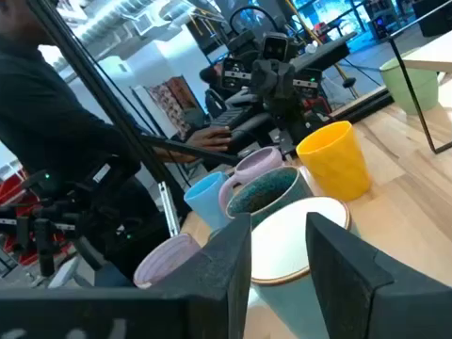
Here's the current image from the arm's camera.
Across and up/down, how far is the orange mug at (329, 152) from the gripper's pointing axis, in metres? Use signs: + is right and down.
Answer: (0.095, 0.069)
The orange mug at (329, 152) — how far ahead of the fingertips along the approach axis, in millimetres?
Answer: 311
